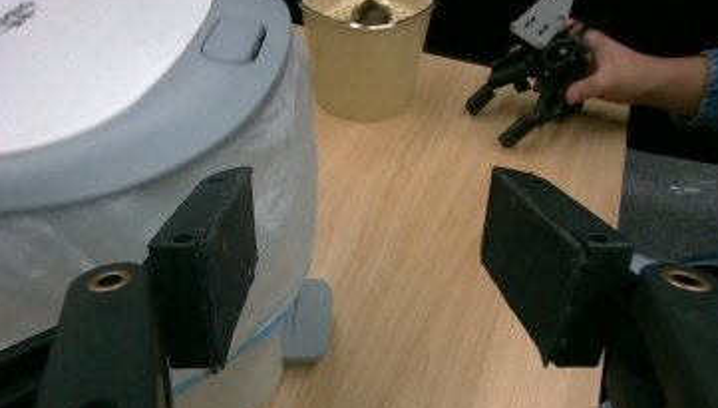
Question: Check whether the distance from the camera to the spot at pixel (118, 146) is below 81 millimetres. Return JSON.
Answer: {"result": false}

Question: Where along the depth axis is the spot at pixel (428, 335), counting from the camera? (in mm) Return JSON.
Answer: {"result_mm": 354}

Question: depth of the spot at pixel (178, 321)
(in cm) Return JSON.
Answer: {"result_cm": 7.8}

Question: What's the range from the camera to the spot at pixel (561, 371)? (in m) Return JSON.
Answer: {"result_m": 0.336}

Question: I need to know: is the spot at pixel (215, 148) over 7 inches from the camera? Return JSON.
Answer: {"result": false}

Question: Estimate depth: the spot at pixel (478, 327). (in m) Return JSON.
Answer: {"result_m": 0.360}

